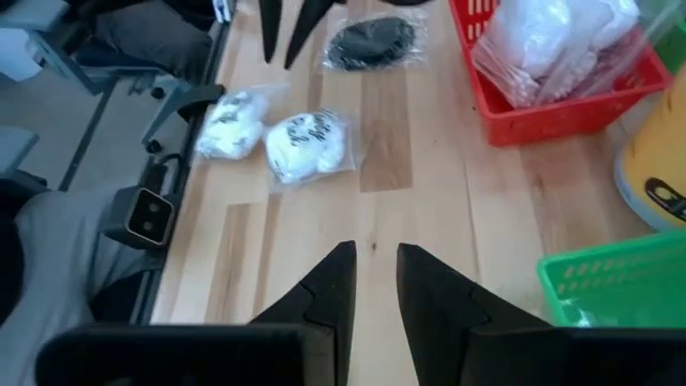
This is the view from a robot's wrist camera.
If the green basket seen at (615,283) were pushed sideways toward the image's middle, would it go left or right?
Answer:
Left
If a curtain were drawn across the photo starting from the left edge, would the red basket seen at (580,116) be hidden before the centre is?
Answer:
No
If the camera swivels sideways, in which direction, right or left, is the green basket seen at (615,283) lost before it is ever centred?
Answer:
Left
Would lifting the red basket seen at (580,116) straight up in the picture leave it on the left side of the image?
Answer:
No
